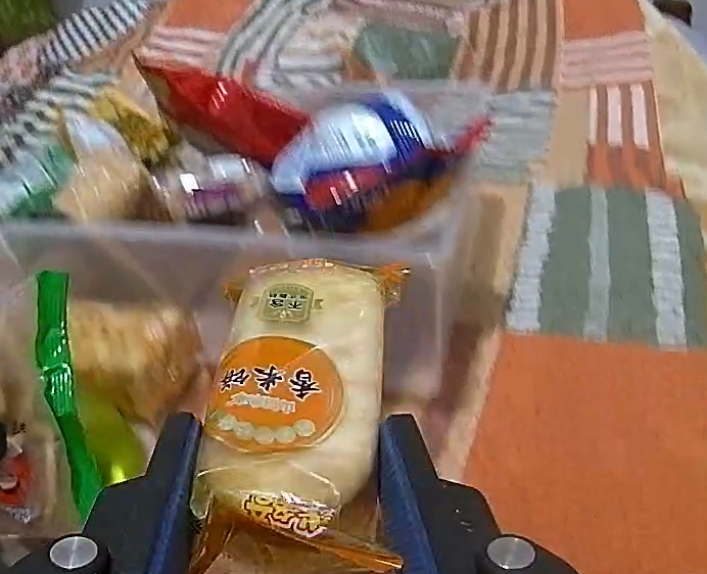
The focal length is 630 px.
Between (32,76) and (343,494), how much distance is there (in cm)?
124.2

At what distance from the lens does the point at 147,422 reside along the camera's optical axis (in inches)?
9.44

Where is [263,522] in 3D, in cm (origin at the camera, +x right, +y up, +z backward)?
(-1.4, -3.8, -9.7)

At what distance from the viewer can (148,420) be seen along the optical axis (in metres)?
0.239

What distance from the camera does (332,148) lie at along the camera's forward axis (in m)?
0.227

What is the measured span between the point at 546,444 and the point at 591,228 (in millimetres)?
143

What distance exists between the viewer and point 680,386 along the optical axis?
0.238 m

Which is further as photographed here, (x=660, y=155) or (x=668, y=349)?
(x=660, y=155)

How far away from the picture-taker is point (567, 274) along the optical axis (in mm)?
302

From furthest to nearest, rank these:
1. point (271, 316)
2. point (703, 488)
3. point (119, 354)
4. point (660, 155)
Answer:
point (660, 155) → point (119, 354) → point (703, 488) → point (271, 316)

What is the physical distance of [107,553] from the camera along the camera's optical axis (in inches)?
2.87

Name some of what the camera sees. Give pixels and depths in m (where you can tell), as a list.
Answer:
- clear snack bin (200,245)
- rice cracker pack (293,401): 0.115 m

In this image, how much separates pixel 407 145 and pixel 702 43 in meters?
0.636

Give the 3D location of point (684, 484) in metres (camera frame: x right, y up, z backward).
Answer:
(0.123, -0.071, -0.201)

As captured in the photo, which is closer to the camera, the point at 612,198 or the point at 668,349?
the point at 668,349

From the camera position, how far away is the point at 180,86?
30.0cm

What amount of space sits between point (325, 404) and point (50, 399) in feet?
0.260

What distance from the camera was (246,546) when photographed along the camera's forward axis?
10.3 centimetres
